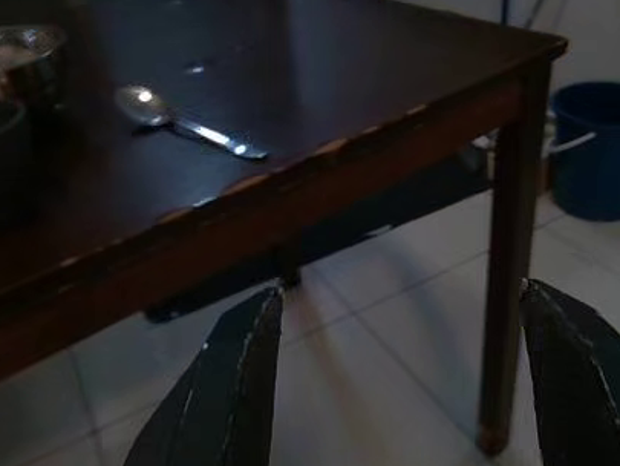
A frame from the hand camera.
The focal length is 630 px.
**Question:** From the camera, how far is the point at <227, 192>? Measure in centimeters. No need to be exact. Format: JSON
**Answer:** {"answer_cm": 46}

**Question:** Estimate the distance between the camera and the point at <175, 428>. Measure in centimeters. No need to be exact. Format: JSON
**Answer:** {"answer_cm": 8}

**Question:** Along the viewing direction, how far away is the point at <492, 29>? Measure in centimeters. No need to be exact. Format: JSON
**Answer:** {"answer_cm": 69}

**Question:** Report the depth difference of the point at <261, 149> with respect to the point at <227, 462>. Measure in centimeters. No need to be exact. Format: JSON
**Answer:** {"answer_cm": 43}

